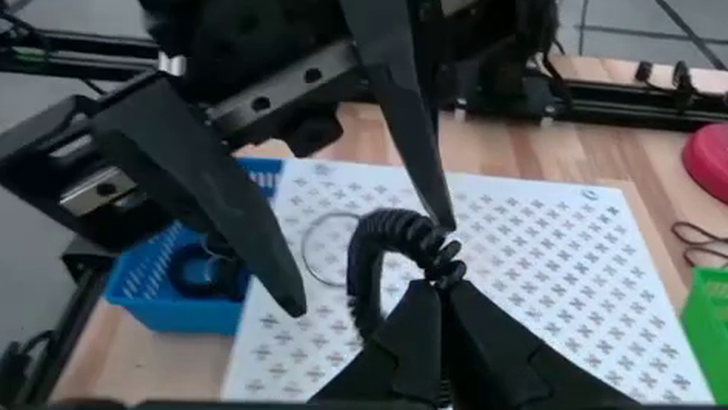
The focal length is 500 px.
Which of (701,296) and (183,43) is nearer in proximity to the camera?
(183,43)

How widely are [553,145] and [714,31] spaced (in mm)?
3289

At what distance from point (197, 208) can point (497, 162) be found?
1.399 feet

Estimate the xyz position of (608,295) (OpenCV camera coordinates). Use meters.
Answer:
(0.129, 0.047, 0.254)

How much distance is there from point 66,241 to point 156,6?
1.626 metres

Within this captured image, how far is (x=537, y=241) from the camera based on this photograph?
0.278 meters

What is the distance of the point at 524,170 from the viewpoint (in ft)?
1.775

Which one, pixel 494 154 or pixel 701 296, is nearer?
pixel 701 296

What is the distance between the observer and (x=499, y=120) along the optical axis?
60.6cm

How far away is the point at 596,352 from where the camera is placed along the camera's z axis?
230mm

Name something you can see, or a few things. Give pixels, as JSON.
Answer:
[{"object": "ring", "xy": [328, 248]}, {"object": "black coiled cord", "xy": [391, 241]}]

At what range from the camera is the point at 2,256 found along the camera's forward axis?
148.6 cm

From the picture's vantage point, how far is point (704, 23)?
307.1cm

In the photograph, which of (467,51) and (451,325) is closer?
(451,325)

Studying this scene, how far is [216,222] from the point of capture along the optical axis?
0.456 feet

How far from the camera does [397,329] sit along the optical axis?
79mm

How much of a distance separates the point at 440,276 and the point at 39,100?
7.859 feet

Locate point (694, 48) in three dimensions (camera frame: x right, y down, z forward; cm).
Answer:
(193.6, -91.4, 281.4)
